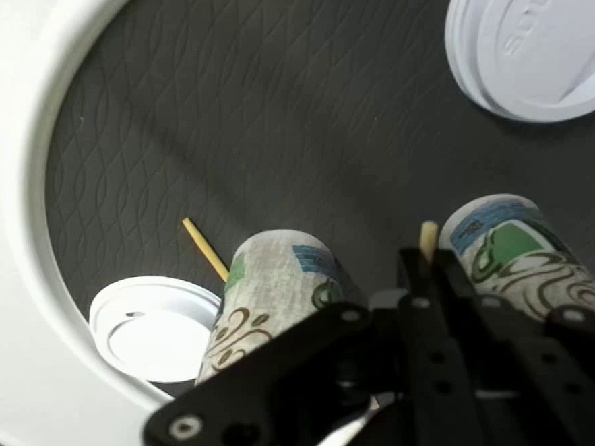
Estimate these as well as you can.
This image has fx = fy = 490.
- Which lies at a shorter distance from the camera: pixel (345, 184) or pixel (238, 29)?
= pixel (238, 29)
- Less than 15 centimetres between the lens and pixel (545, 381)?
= Yes
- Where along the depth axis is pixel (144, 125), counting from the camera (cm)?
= 24.3
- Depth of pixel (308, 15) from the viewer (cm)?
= 20.7
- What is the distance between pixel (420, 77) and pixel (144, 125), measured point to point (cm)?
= 13.2
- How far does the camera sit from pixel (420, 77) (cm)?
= 22.2
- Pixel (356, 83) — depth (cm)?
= 22.5
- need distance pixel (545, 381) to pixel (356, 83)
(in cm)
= 16.7
